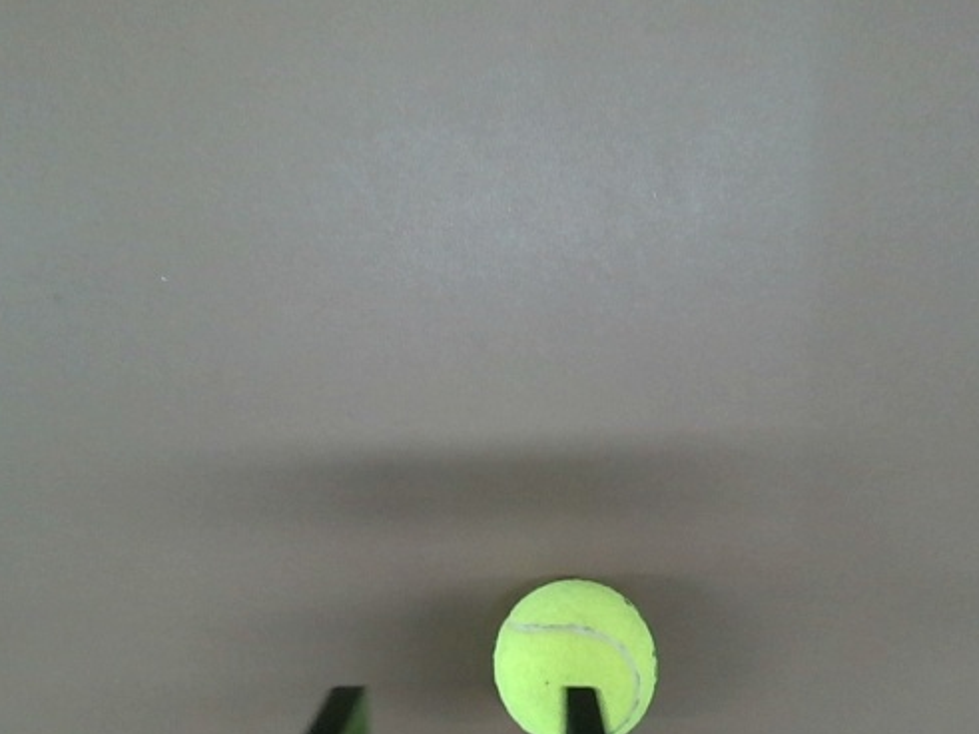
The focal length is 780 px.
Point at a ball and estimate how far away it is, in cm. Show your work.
Location: (573, 635)
Opposite edges: (496, 670), (654, 652)
Size in pixels = √((654 - 496)² + (670 - 652)²) = 159 px
Real size ≈ 6.1 cm
Depth = focal length × real size / size in pixels = 780 × 6.1 / 159 = 29.9 cm
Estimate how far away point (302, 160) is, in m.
0.31
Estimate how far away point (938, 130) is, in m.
0.31
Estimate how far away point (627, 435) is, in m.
0.32
